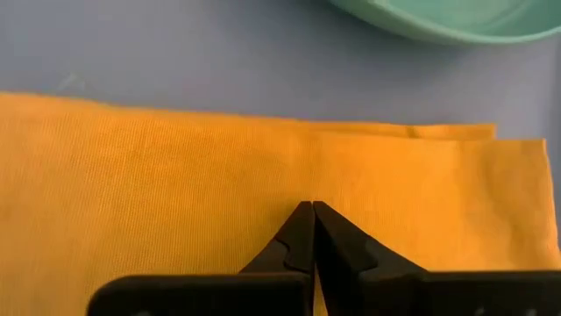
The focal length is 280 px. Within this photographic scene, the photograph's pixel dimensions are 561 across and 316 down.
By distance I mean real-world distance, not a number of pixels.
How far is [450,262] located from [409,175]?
4.4 centimetres

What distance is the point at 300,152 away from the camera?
0.116m

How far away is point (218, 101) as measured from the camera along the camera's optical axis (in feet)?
0.372

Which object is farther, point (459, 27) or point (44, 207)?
point (459, 27)

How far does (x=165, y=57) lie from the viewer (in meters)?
0.108

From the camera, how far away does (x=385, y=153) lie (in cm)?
12.6

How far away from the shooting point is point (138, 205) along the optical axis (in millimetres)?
98

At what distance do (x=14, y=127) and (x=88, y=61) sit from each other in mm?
31

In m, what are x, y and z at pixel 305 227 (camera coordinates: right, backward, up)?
(0.006, -0.081, -0.019)

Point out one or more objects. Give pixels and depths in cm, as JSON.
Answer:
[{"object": "cloth", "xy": [159, 193], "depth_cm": 10.1}]

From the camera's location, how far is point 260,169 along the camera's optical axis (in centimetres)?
11.1

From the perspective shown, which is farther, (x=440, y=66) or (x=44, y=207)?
(x=440, y=66)

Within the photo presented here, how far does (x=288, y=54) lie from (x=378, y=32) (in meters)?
0.050

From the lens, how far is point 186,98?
0.109m

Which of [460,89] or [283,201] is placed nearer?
[283,201]

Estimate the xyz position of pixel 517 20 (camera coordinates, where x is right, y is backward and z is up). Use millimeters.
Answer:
(122, -145, 73)

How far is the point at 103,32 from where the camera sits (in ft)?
0.335

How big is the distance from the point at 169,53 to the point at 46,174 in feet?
0.194
